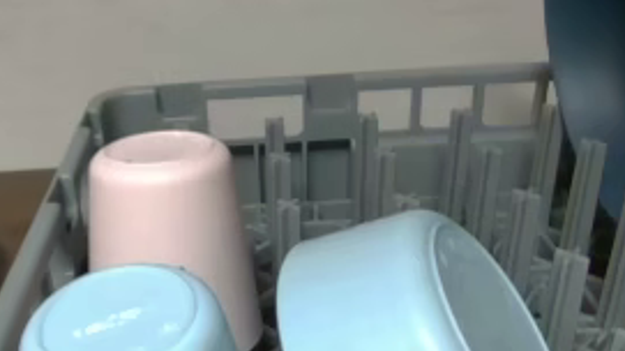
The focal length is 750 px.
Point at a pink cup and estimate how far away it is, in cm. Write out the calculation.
Position in the image: (162, 185)
Opposite edges: (91, 258), (244, 235)
Size in pixels = √((244 - 91)² + (258 - 235)²) = 155 px
Actual size ≈ 6.1 cm
Distance = focal length · actual size / size in pixels = 750 · 6.1 / 155 = 29.5 cm
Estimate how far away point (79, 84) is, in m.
0.586
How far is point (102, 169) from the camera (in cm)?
28.7
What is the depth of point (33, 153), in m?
0.615
